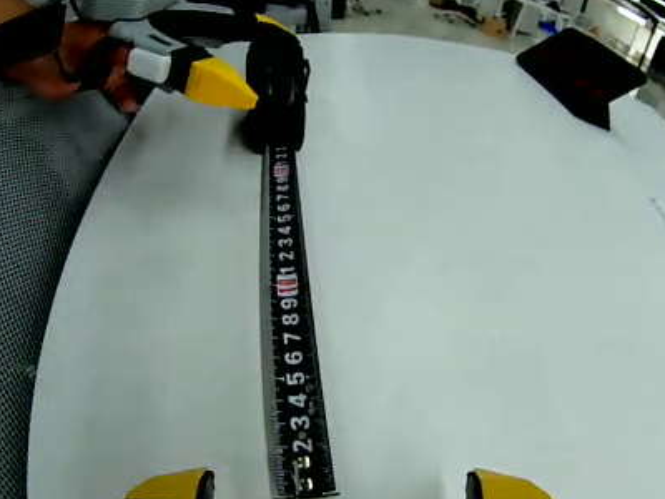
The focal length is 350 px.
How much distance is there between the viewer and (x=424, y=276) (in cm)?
19.5

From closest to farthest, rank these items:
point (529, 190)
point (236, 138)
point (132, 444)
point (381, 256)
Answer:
point (132, 444)
point (381, 256)
point (529, 190)
point (236, 138)

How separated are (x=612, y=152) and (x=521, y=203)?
0.237m

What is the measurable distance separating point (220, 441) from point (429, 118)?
31.1 cm

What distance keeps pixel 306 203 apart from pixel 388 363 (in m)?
0.119

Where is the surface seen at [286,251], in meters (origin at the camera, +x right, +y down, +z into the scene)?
(-0.025, 0.001, 0.190)

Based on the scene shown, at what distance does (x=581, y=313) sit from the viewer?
0.181 metres

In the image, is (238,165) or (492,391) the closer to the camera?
(492,391)

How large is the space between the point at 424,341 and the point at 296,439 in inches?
3.20

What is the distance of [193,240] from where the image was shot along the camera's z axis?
0.693 ft

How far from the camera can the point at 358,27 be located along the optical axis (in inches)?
104.08

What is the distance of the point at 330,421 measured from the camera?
14.3cm

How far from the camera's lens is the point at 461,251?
20.8cm

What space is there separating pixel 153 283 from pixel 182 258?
0.076 feet

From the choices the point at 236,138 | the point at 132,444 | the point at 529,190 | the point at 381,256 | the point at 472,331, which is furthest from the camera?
the point at 236,138

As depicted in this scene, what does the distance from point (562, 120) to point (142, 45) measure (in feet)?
1.449

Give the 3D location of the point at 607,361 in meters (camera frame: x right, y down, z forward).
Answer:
(0.169, 0.062, 0.159)

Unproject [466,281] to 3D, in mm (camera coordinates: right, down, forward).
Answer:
(77, 17, 193)

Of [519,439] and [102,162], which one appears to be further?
[102,162]

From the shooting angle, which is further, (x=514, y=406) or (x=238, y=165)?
(x=238, y=165)

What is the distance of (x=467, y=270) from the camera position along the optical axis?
199 mm

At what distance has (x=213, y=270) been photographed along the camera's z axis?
0.643 feet

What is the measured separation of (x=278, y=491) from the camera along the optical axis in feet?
0.373
